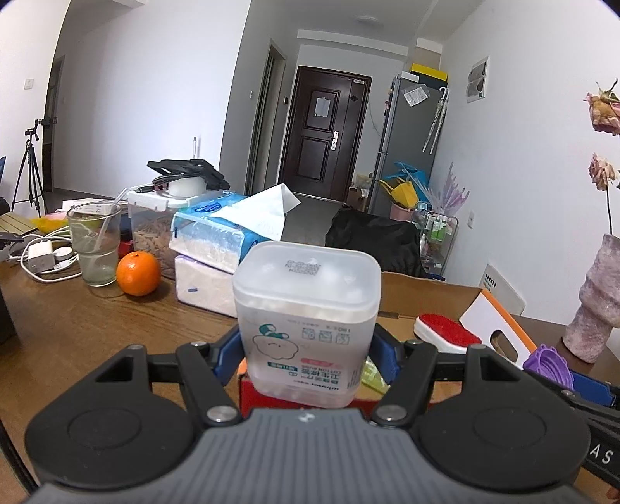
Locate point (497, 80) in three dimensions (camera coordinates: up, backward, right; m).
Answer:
(1.134, -1.293, 1.213)

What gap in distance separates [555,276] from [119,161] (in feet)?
11.944

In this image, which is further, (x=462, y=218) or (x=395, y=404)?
(x=462, y=218)

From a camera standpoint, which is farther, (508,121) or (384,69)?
(384,69)

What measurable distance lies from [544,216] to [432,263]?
3.532 feet

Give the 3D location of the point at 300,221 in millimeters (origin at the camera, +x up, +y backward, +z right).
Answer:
(422, -3339, -94)

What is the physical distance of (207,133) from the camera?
2.357 metres

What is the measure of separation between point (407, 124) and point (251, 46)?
5.693ft

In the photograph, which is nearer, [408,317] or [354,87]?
[408,317]

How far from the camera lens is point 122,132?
7.933 ft

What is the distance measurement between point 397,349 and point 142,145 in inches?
123.87

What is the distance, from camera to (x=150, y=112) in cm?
231.2

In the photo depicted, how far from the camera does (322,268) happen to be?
0.394 feet

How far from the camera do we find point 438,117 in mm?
2422

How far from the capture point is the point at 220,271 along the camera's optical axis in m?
0.325

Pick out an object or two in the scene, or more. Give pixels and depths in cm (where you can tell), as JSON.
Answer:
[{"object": "clear plastic cotton-swab box", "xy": [306, 310]}, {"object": "charger", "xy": [41, 256]}, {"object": "red lint brush", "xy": [446, 330], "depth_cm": 32.4}, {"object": "cardboard box", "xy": [426, 287], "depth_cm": 39.8}, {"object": "glass", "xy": [95, 244]}]

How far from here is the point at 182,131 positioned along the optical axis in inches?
93.12

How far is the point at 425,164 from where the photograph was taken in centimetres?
264.9
